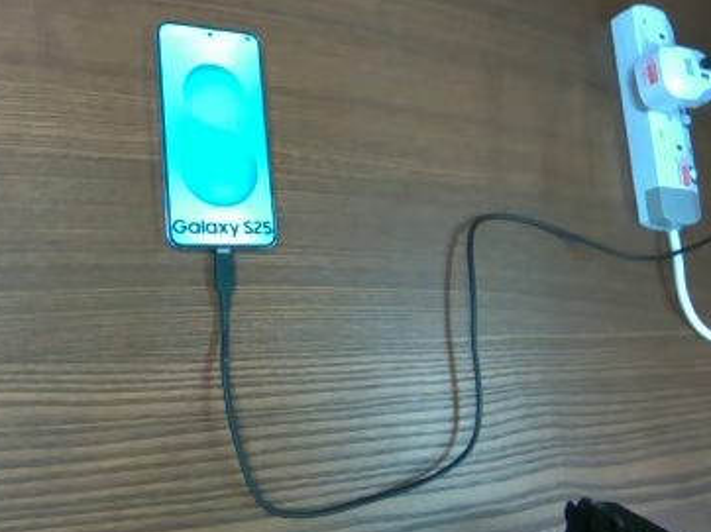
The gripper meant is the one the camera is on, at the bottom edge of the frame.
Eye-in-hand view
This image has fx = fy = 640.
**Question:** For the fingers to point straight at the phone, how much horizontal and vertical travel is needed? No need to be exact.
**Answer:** 46 millimetres to the left / 3 millimetres up

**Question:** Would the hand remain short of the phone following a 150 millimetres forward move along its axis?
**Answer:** Yep

